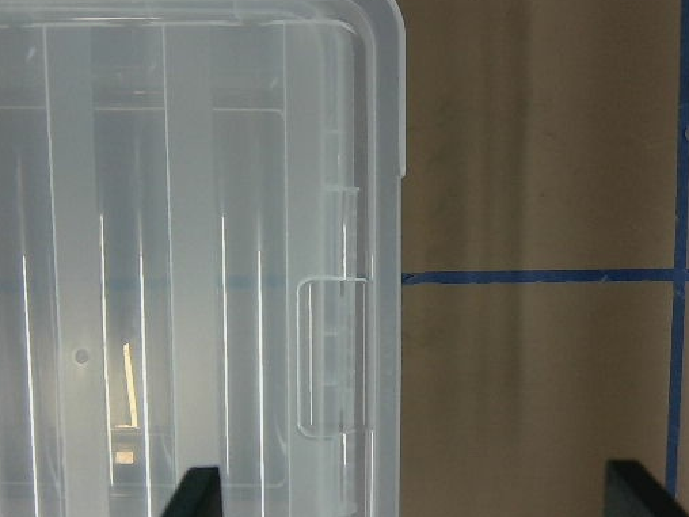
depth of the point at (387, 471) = 34.5 cm
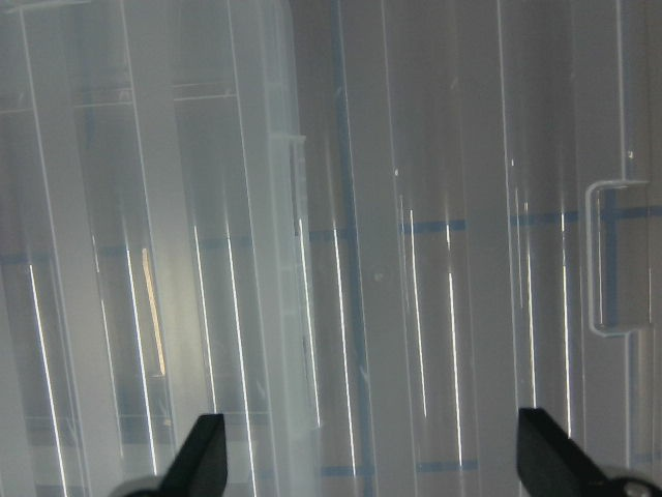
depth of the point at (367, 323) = 46.7 cm
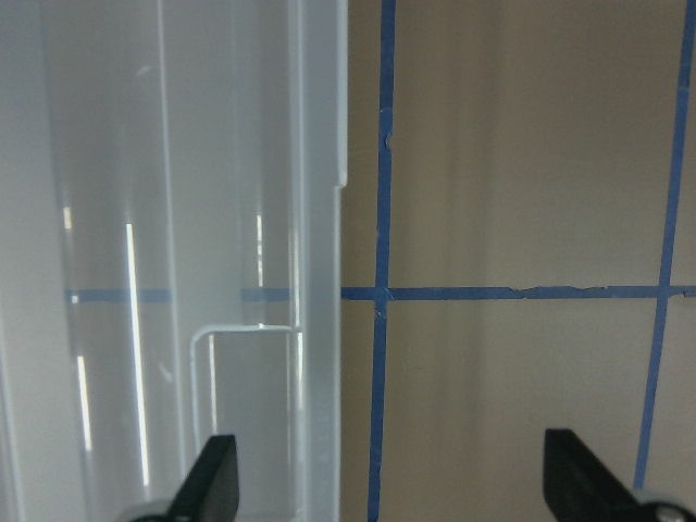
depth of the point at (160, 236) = 35.7 cm
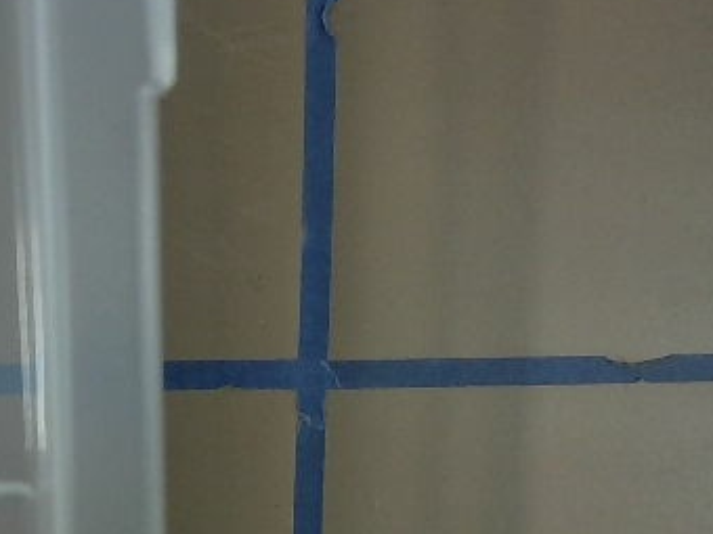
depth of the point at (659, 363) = 34.7 cm
